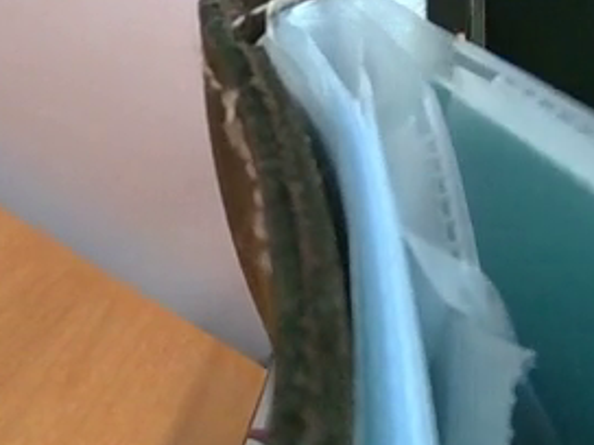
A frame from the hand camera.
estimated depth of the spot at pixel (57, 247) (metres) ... 0.814
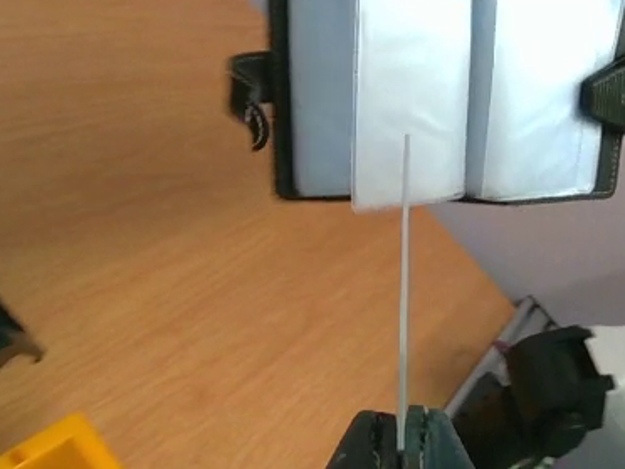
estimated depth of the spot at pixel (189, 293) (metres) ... 0.531
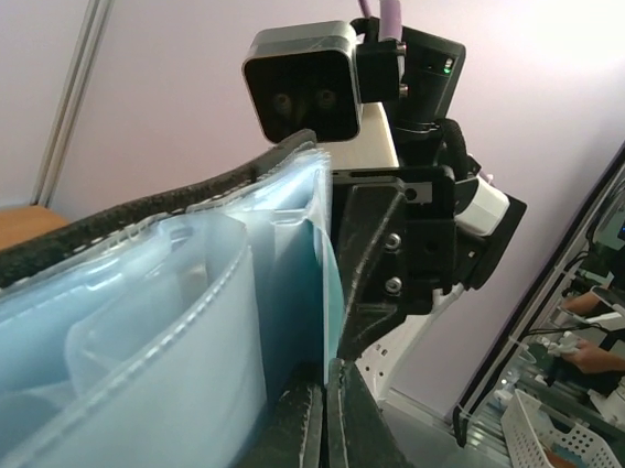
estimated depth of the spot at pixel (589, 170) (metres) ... 0.728
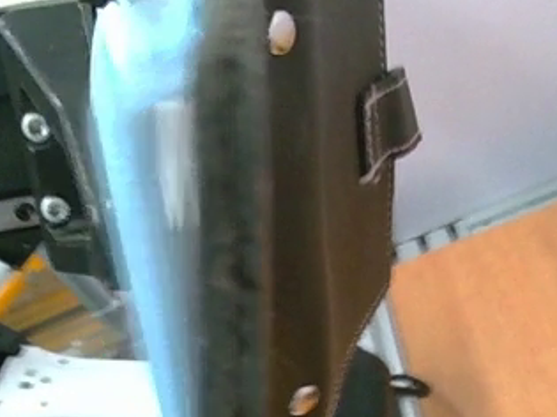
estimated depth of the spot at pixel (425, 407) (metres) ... 0.540
